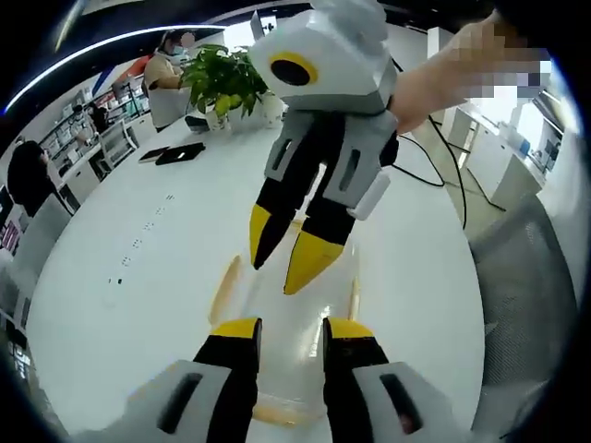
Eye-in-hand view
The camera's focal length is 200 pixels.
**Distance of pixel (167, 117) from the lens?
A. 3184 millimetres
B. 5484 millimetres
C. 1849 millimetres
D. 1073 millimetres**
D

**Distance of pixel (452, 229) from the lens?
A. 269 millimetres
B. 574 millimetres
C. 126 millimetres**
A

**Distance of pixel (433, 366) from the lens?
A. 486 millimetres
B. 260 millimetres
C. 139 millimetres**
C

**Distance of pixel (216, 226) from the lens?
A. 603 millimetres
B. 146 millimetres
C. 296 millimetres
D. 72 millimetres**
C

